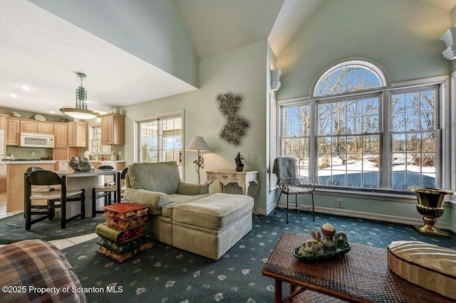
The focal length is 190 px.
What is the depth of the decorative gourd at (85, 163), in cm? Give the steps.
Endpoints: (78, 167), (93, 167)
True size ≈ 25.4 cm
Size in pixels = 93 - 78 = 15 px
Distance = focal length * true size / size in pixels = 190 * 25.4 / 15 = 321.7 cm
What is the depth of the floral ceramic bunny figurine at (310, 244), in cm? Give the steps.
Endpoints: (312, 230), (312, 255)
True size ≈ 15.3 cm
Size in pixels = 255 - 230 = 25 px
Distance = focal length * true size / size in pixels = 190 * 15.3 / 25 = 116.3 cm
